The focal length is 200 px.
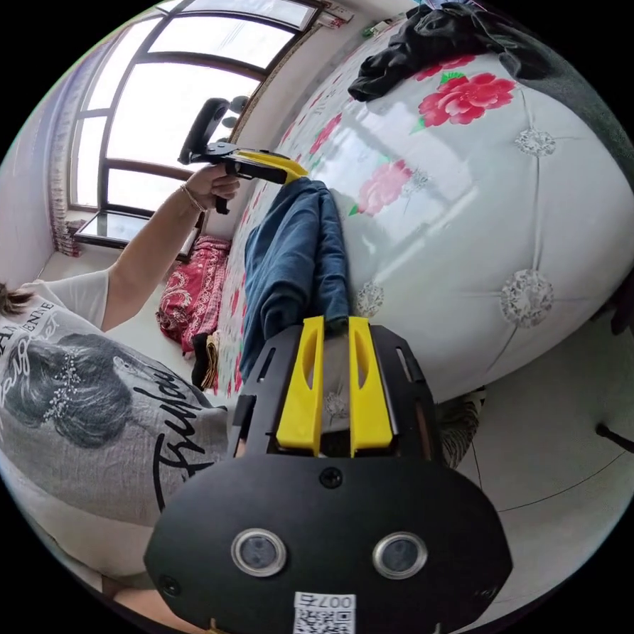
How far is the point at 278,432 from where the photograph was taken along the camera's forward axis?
0.06 metres

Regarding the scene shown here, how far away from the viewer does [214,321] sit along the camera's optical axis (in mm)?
1607

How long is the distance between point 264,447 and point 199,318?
71.49 inches

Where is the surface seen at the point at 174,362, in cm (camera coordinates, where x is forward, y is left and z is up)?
(164.9, 139.9, -43.1)

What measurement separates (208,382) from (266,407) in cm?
129.9

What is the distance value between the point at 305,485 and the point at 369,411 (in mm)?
35

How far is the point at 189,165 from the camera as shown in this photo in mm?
1512

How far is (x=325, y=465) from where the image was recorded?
0.05 m

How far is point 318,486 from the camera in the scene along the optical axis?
0.134 feet

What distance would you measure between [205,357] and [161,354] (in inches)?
37.38

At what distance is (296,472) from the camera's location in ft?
0.15

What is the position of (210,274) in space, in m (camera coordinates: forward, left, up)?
(1.769, 1.036, 0.413)

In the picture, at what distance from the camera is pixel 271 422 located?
6.4 cm

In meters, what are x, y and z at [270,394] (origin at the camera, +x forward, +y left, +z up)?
(0.073, 0.018, -0.030)

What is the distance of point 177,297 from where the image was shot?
62.41 inches

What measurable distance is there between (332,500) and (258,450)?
29mm

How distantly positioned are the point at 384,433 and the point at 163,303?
205.3 cm

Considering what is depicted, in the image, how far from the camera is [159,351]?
1.61m
